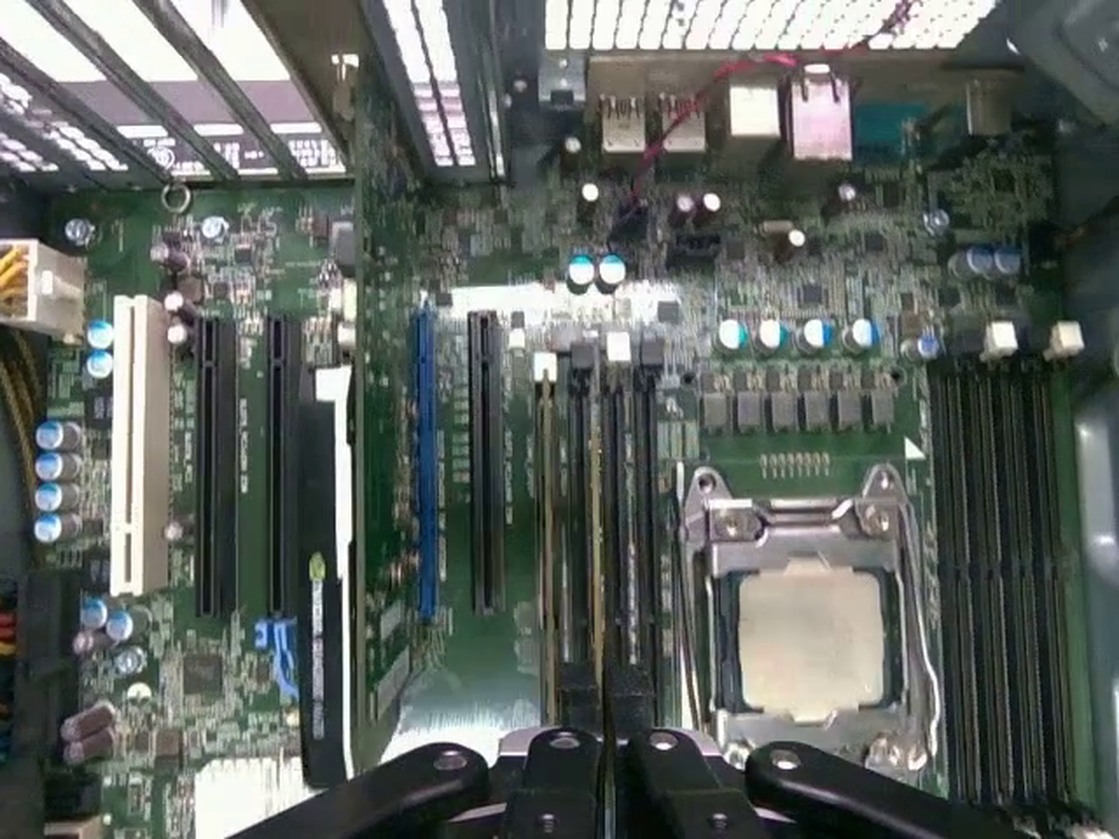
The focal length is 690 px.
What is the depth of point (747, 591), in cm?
20.7
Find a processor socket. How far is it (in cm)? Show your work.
Location: (803, 638)
Endpoints: (700, 635), (921, 610)
Size in the image = √((921 − 700)² + (635 − 610)²) = 222 px
Actual size ≈ 6.8 cm
Depth = focal length × actual size ÷ size in the image = 690 × 6.8 ÷ 222 = 21.1 cm
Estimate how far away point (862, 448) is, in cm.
21.6
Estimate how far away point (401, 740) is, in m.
0.207
